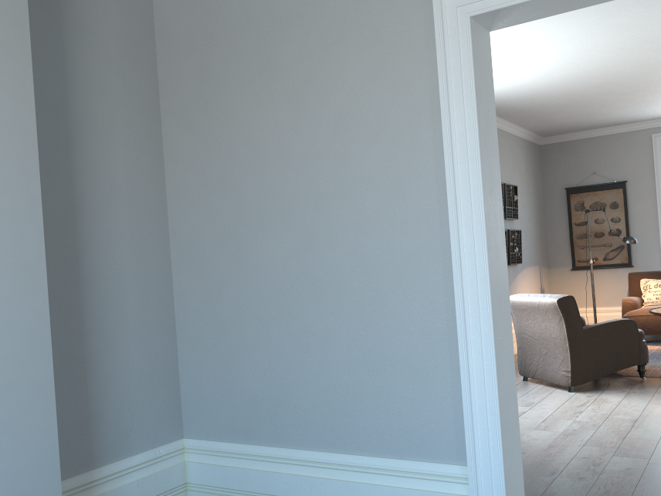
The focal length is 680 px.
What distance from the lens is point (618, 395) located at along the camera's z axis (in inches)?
209

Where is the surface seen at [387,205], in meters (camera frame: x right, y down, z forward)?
(0.23, -0.17, 2.82)

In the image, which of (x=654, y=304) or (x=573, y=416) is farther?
(x=654, y=304)

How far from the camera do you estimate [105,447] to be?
3044 millimetres

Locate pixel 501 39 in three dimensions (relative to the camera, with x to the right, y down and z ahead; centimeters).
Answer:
(126, -153, 507)

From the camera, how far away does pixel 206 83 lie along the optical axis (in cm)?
333

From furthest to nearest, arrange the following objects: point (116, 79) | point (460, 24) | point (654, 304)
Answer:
1. point (654, 304)
2. point (116, 79)
3. point (460, 24)

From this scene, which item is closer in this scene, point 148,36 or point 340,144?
point 340,144

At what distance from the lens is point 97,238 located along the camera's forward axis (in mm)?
3102

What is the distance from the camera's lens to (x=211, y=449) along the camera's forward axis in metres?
3.32

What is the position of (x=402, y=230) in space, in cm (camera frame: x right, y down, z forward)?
(29, -7, 278)

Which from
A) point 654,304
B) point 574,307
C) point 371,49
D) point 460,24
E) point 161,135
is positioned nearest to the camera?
point 460,24

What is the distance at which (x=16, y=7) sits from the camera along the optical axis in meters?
2.54

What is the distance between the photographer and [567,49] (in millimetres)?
5426

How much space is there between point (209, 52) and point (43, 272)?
4.51 ft

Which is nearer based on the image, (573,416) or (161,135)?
(161,135)

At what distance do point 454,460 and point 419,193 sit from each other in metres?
1.06

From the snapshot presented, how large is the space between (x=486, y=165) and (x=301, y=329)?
108cm

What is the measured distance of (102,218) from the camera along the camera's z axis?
10.3ft

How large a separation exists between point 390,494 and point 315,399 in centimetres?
52

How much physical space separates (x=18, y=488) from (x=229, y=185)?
1.57m

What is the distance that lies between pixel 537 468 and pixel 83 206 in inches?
105

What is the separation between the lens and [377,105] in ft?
9.29
